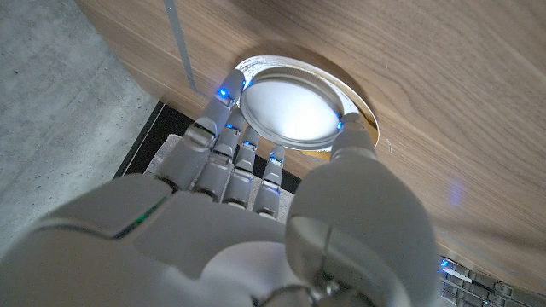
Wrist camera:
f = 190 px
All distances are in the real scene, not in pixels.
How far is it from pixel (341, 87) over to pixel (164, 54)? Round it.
Around 34 centimeters, point to point.
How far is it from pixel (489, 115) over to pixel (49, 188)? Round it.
Around 85 centimeters, point to point.
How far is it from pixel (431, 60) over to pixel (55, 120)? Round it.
Around 67 centimeters, point to point.
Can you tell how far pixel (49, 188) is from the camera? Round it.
About 49 centimeters.
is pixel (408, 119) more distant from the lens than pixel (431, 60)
Yep
